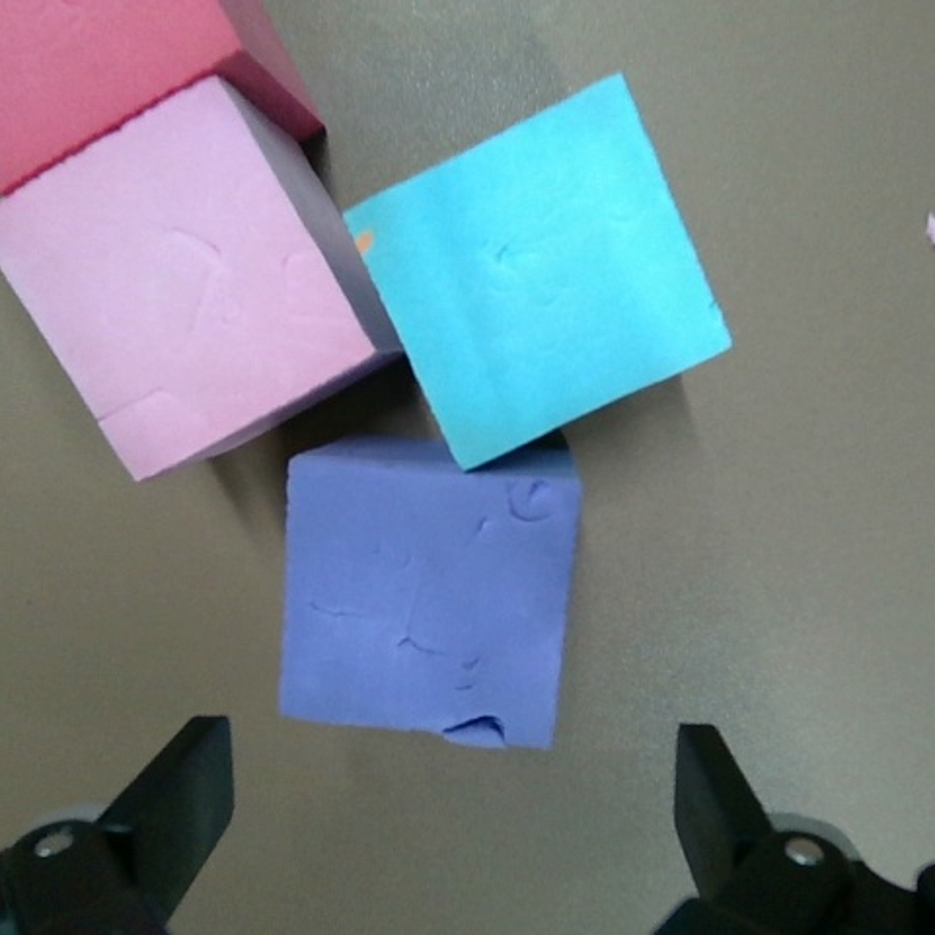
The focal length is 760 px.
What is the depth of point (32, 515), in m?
0.224
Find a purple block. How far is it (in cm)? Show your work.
Pixel: (429, 569)
Opposite edges: (287, 581), (567, 601)
Span in pixels = sqrt((567 - 287)^2 + (601 - 581)^2) = 281 px
True span: about 6.1 cm
Distance = focal length * true span / span in pixels = 760 * 6.1 / 281 = 16.5 cm
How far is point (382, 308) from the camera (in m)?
0.184
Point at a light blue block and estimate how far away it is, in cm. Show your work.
Pixel: (538, 273)
Opposite edges: (402, 336), (676, 210)
Span in pixels = sqrt((676 - 402)^2 + (336 - 210)^2) = 302 px
True span: about 6.0 cm
Distance = focal length * true span / span in pixels = 760 * 6.0 / 302 = 15.1 cm
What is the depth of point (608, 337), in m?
0.154
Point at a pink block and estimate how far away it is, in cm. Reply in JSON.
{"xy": [182, 261], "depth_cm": 15.3}
